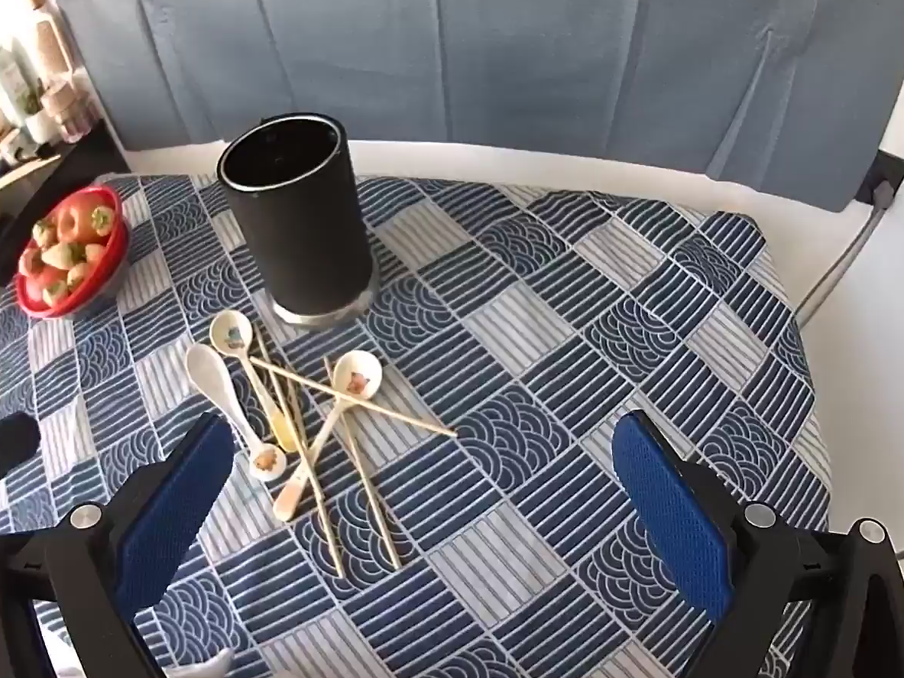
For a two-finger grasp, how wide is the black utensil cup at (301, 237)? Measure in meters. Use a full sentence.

The black utensil cup at (301, 237) is approximately 0.096 m in width.

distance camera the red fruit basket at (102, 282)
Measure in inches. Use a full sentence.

In camera coordinates, the red fruit basket at (102, 282) has a depth of 16.6 in.

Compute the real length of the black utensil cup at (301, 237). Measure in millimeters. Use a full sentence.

The estimate for the length of the black utensil cup at (301, 237) is 192 mm.

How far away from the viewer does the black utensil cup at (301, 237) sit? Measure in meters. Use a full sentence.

Along the camera's viewing axis, the black utensil cup at (301, 237) is 0.351 m out.

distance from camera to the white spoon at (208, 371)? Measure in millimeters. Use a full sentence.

The white spoon at (208, 371) has a depth from the camera of 391 mm.

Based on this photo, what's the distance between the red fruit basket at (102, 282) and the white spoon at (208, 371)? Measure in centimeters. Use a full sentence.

The distance separating the red fruit basket at (102, 282) and the white spoon at (208, 371) is roughly 17.1 cm.

